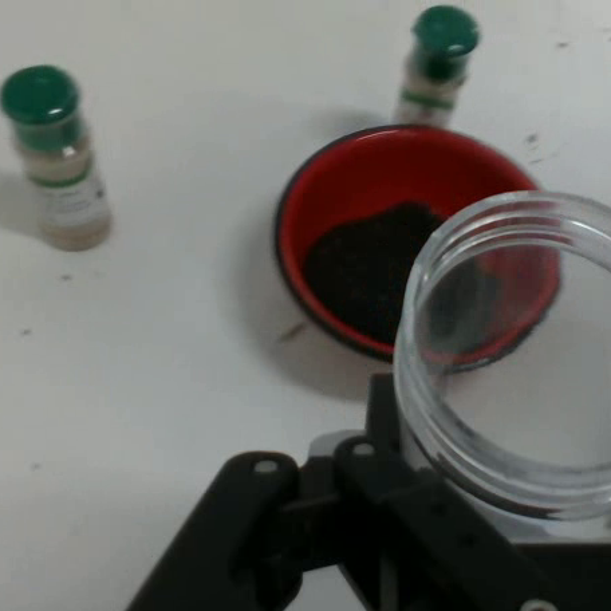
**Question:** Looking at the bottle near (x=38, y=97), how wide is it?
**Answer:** 0.033 meters

